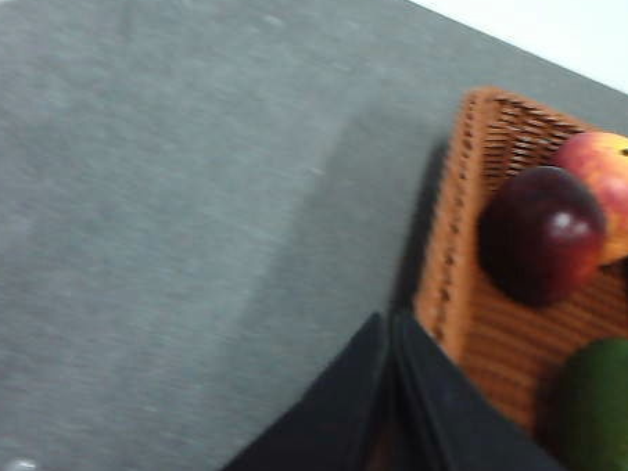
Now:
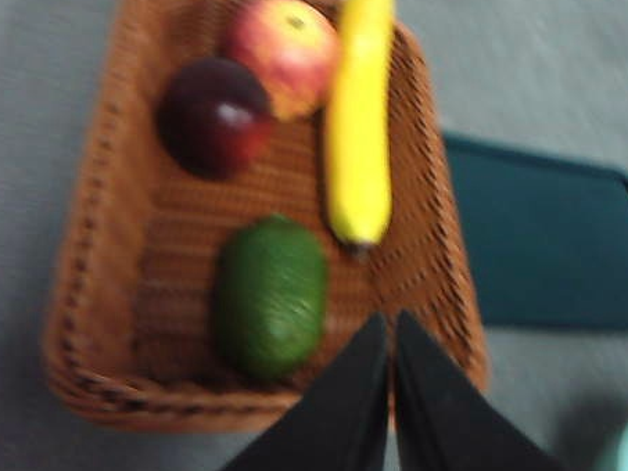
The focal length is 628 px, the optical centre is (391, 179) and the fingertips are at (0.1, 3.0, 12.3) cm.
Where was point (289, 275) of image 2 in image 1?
out of view
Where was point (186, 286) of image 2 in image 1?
[500, 407]
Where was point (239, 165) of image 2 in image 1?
[566, 288]
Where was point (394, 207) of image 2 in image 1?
out of view
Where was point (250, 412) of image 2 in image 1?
out of view
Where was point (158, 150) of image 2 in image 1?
[474, 263]
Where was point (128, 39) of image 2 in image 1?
[468, 147]
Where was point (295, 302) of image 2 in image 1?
out of view
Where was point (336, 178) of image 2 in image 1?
out of view
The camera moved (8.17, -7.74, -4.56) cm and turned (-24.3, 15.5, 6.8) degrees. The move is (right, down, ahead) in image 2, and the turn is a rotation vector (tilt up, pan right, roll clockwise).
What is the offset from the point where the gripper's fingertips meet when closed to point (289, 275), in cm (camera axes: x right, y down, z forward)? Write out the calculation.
In image 1: out of view, so can't triangulate
Depth ~ 29.5 cm
Right of the camera = (x - centre x) * depth / focal length = (289 - 391) * 29.5 / 628 = -4.8 cm
Down from the camera = (y - centre y) * depth / focal length = (275 - 179) * 29.5 / 628 = 4.5 cm
Offset = (right, down, depth) - fingertips = (-4.8, 4.5, 29.5) - (0.1, 3.0, 12.3) = (-4.9, 1.5, 17.2) cm
Is that point where the fingertips would close? no
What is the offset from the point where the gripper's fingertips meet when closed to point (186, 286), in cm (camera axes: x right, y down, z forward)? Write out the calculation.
In image 1: (500, 407)
Lens distortion: small
Without the rotation = (500, 407) rotated by (24.3, -15.5, -6.8) degrees = (334, 126)
Parallax in y = 126 - 286 = -160 px
Pixels from centre = 126 - 179 = -53 px
Depth = (focal length * move down - pixels from centre * move ahead) / parallax = (628 * (-7.74) - (-53) * (-4.56)) / (-160) = (-4860.72 - 241.68) / (-160) = -5102.4 / (-160) = 31.9 cm
Right of the camera = (x - centre x) * depth / focal length = (186 - 391) * 31.9 / 628 = -10.4 cm
Down from the camera = (y - centre y) * depth / focal length = (286 - 179) * 31.9 / 628 = 5.4 cm
Offset = (right, down, depth) - fingertips = (-10.4, 5.4, 31.9) - (0.1, 3.0, 12.3) = (-10.5, 2.4, 19.6) cm
Is that point where the fingertips would close? no
